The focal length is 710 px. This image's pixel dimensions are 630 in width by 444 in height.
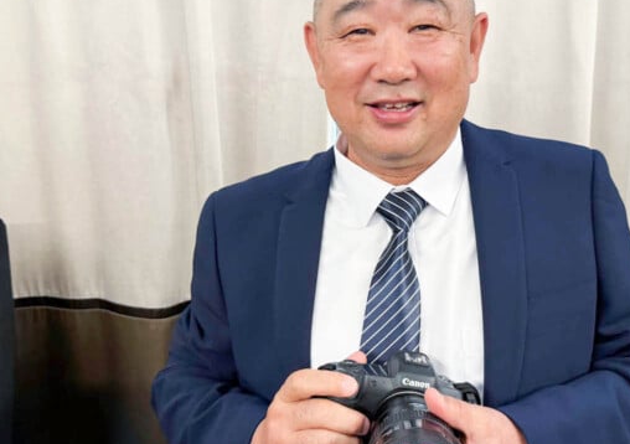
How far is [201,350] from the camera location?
1089 millimetres

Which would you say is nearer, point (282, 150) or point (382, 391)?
point (382, 391)

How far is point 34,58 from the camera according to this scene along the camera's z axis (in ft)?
4.28

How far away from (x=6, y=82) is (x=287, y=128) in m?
0.50

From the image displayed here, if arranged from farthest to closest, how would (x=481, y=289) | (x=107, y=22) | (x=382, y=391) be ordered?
(x=107, y=22) → (x=481, y=289) → (x=382, y=391)

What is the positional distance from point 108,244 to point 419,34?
73 centimetres

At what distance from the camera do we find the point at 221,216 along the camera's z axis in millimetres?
1090

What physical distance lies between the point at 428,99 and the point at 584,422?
1.50 ft

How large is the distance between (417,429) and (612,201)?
53 cm

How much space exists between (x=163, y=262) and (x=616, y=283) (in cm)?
80

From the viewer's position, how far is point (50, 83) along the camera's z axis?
51.3 inches

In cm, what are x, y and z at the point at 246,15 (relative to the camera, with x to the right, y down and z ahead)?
(-12, -38, 132)

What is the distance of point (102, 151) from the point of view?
4.34ft

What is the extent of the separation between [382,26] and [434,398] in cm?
48

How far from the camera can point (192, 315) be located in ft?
3.64

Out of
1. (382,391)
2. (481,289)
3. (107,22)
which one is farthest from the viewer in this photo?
(107,22)

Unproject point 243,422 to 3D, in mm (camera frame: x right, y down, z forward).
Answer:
(-92, 260, 930)

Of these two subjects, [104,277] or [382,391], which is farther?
[104,277]

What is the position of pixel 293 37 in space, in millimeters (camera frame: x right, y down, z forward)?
(-39, -340, 1328)

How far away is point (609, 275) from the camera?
3.18 ft

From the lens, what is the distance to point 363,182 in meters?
1.03

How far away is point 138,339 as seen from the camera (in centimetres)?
136

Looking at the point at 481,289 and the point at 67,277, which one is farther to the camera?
the point at 67,277
